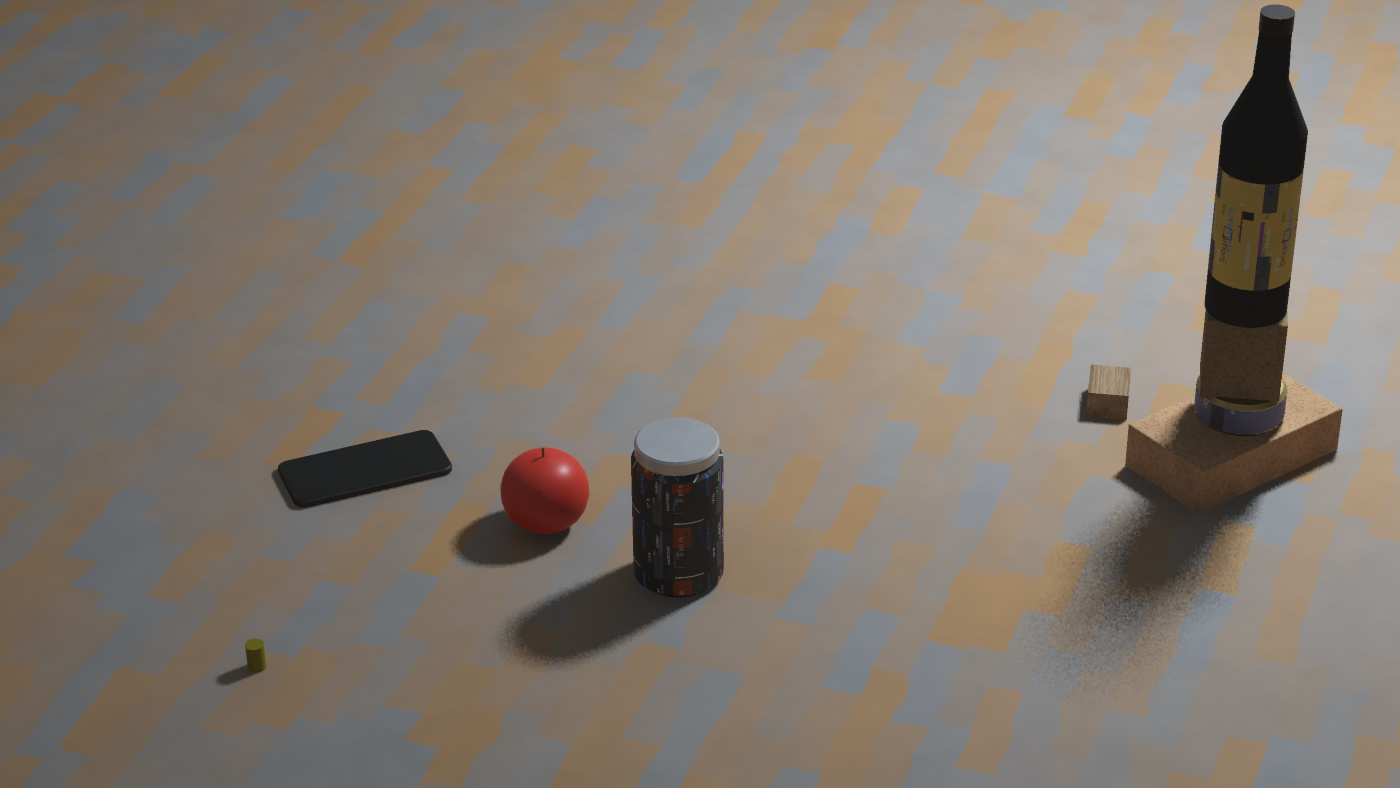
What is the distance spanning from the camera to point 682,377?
9.638ft

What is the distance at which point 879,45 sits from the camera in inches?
140.46

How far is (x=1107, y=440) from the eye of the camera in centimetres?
283.6

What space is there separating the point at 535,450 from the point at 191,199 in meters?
0.745

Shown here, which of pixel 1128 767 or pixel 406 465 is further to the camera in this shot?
pixel 406 465

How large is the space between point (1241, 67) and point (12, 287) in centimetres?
146.5

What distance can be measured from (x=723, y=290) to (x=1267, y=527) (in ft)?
2.179

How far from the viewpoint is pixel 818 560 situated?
8.773 ft

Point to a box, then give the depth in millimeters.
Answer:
(1227, 459), 2721 millimeters

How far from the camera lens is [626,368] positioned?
2.953 metres

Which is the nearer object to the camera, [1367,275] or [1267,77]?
[1267,77]

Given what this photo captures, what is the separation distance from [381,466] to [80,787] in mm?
501

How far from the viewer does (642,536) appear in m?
2.603

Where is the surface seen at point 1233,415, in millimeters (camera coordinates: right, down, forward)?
(499, 20, 2739)

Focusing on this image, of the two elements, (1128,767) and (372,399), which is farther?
(372,399)

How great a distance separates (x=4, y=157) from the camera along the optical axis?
3342 millimetres

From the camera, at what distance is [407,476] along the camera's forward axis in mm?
2779

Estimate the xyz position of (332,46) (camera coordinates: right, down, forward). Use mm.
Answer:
(-449, -425, 3577)
